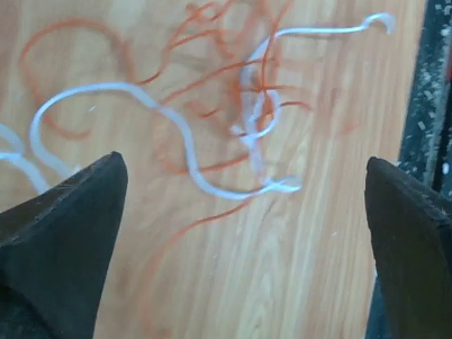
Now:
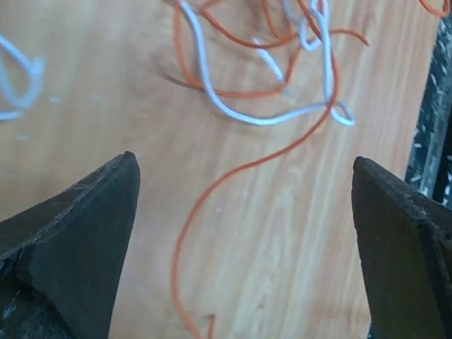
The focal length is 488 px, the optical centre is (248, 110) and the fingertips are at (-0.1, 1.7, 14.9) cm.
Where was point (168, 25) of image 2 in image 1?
[159, 131]
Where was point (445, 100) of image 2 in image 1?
[436, 142]
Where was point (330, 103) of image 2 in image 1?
[304, 165]
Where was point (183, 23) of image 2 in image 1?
[169, 124]
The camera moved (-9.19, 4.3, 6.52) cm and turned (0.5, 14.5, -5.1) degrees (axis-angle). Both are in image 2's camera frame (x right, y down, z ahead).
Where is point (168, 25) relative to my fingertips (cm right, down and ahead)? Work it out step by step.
In image 1: (159, 131)
Lens distortion: small
With the camera's turn undone = (159, 131) rotated by (-0.5, -14.5, 5.1) degrees = (20, 123)
Disparity in x = 20 - 168 = -148 px
Pixels from centre = 20 - 248 = -228 px
Depth = (focal length · move right - pixels from centre · move ahead) / disparity = (488 · (-9.19) - (-228) · 6.52) / (-148) = (-4484.72 - (-1486.56)) / (-148) = -2998.16 / (-148) = 20.3 cm
Right of the camera = (x - centre x) · depth / focal length = (168 - 248) · 20.3 / 488 = -3.3 cm
Down from the camera = (y - centre y) · depth / focal length = (25 - 110) · 20.3 / 488 = -3.5 cm
Offset = (right, down, depth) - fingertips = (-3.3, -3.5, 20.3) - (-0.1, 1.7, 14.9) = (-3.2, -5.2, 5.4) cm
Between the fingers? no
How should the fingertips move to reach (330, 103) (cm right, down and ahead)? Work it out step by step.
In image 1: (304, 165)
Lens distortion: small
With the camera's turn undone = (304, 165) rotated by (-0.5, -14.5, 5.1) degrees = (175, 169)
Disparity in x = 175 - 330 = -155 px
Pixels from centre = 175 - 248 = -73 px
Depth = (focal length · move right - pixels from centre · move ahead) / disparity = (488 · (-9.19) - (-73) · 6.52) / (-155) = (-4484.72 - (-475.96)) / (-155) = -4008.76 / (-155) = 25.9 cm
Right of the camera = (x - centre x) · depth / focal length = (330 - 248) · 25.9 / 488 = 4.4 cm
Down from the camera = (y - centre y) · depth / focal length = (103 - 110) · 25.9 / 488 = -0.4 cm
Offset = (right, down, depth) - fingertips = (4.4, -0.4, 25.9) - (-0.1, 1.7, 14.9) = (4.5, -2.1, 11.0) cm
Between the fingers? no
